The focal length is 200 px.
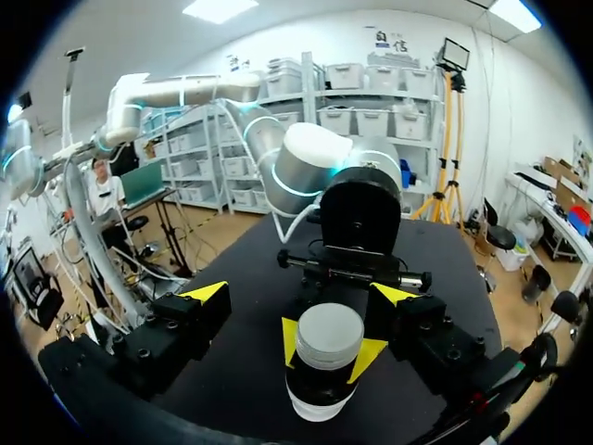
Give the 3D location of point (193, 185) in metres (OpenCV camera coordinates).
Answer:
(-1.644, -0.501, 2.642)

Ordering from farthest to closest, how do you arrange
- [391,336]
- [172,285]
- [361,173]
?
[172,285] → [361,173] → [391,336]

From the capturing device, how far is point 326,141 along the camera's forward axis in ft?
0.95

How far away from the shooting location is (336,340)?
0.09m

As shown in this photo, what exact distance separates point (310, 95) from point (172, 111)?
2.36 meters

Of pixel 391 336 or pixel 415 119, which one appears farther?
pixel 415 119

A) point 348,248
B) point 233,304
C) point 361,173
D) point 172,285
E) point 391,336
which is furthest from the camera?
point 172,285

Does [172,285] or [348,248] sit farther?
[172,285]

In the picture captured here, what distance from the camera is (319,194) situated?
13.09 inches

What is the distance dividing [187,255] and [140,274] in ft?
2.37

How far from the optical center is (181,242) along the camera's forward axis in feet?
6.17

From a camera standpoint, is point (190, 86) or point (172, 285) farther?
point (172, 285)

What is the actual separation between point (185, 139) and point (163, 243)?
58.03 inches

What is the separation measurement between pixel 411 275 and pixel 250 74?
621 millimetres

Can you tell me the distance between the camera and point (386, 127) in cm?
134.5

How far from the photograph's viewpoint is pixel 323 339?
92 mm

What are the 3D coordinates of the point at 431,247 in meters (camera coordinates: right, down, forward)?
(0.354, 0.077, 0.440)

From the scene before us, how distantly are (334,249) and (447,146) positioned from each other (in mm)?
1558

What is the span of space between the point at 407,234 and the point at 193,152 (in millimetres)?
2970

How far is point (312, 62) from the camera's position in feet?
4.31

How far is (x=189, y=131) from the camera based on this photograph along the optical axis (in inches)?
93.23

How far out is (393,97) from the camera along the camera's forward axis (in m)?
1.37

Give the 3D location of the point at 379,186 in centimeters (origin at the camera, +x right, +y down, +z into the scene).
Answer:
(5.6, -2.3, 13.0)
